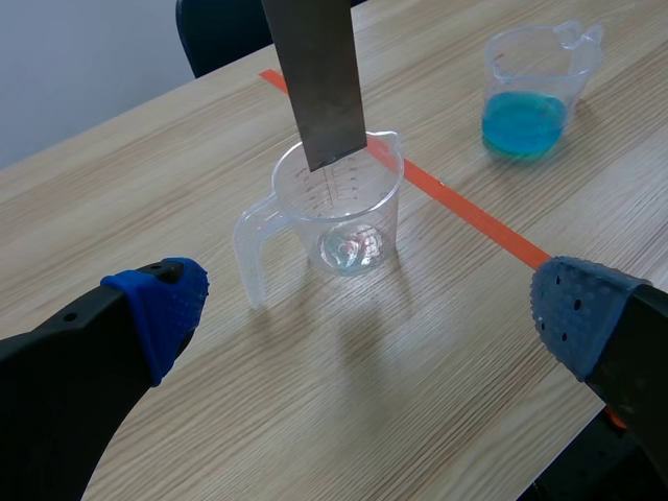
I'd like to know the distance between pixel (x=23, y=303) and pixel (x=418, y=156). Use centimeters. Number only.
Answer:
39.4
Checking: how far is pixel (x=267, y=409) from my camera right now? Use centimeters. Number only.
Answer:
27.9
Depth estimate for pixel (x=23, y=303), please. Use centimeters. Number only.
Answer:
36.3
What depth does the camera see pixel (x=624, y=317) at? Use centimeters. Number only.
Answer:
7.5
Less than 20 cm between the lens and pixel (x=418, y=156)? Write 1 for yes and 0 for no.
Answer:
0
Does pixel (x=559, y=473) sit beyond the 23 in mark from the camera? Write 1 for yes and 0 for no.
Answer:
0
